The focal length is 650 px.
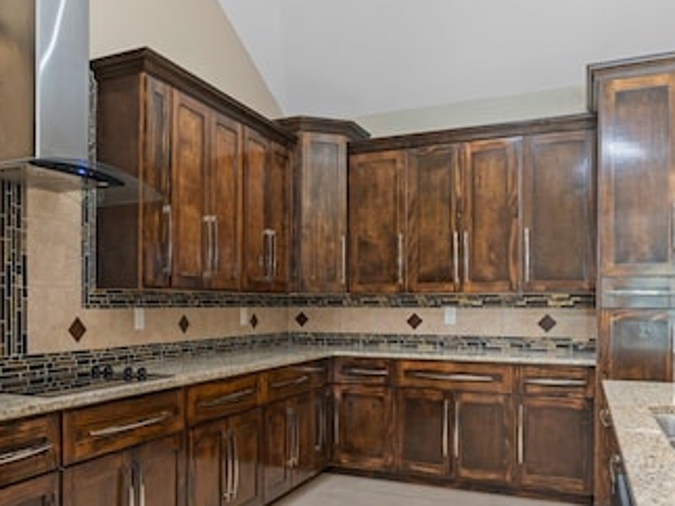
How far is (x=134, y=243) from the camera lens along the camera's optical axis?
3.11 metres

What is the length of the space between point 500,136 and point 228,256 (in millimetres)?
2079

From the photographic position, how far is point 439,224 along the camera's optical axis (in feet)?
15.7

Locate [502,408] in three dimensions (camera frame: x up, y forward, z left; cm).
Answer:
(-102, 429, -105)

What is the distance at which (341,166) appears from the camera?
4.99 meters

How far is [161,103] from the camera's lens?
10.8ft

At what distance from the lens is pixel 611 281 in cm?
395

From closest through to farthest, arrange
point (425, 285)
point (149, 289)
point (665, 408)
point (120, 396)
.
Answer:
point (665, 408) < point (120, 396) < point (149, 289) < point (425, 285)

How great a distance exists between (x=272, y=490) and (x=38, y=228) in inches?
80.0

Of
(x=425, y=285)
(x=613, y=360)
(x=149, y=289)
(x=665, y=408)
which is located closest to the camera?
(x=665, y=408)

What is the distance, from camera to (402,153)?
4919 mm

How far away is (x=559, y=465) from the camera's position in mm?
4160

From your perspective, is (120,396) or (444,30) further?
(444,30)

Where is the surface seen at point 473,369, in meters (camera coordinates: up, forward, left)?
(-0.77, 4.36, -0.88)

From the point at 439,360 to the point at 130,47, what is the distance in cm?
274

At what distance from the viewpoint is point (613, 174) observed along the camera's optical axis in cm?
399

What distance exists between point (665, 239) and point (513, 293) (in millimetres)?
1105

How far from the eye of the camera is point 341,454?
4629 millimetres

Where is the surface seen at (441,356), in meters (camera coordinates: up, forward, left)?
(-0.72, 4.56, -0.71)

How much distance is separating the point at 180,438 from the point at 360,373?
192 cm

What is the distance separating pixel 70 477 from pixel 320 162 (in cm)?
315

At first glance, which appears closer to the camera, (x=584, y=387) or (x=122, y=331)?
(x=122, y=331)

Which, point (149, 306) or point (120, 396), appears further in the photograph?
point (149, 306)
